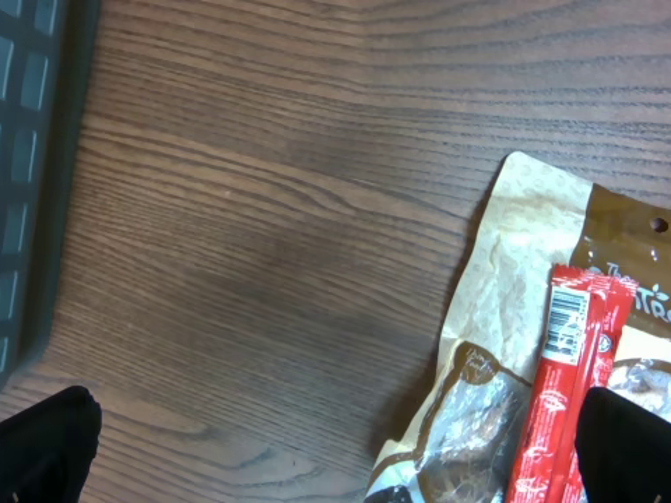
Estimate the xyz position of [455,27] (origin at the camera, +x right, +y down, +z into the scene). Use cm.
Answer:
(6.2, -11.6, 23.4)

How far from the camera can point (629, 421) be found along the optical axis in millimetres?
73

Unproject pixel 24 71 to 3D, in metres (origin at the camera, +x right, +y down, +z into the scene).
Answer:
(-0.144, -0.083, 0.206)

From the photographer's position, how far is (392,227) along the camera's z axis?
24.7 cm

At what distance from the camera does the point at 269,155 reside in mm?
255

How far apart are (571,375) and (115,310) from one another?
9.96 inches

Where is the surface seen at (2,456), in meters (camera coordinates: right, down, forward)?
(-0.053, 0.032, 0.070)

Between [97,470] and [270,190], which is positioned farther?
[97,470]

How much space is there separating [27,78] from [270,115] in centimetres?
11.7

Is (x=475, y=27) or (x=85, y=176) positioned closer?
(x=475, y=27)

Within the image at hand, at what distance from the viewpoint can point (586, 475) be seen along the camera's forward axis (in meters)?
0.085

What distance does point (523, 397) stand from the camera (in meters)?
0.222

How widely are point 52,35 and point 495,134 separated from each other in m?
0.227

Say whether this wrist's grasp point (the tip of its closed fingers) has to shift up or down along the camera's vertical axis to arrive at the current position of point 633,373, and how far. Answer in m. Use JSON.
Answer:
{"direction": "down", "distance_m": 0.024}

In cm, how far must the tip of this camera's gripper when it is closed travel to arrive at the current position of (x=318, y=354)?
16.5

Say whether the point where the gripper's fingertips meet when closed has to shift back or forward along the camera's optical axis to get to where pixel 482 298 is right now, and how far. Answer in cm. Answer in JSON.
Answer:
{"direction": "forward", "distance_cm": 13.0}

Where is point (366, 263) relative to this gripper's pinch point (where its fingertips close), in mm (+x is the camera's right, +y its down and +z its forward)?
(19, -27, 155)

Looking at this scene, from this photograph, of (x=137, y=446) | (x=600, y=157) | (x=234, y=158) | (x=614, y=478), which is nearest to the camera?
(x=614, y=478)

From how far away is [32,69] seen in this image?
0.693 feet

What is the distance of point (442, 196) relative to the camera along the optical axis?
241 millimetres

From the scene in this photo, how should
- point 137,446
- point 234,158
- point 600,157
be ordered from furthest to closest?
1. point 137,446
2. point 234,158
3. point 600,157

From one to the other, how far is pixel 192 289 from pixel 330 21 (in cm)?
17.0

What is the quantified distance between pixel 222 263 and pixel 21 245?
0.337 feet

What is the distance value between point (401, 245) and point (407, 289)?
0.025m

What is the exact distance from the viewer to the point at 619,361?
0.210 metres

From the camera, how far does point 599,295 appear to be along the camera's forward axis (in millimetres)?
200

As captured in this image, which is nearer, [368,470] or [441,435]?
[441,435]
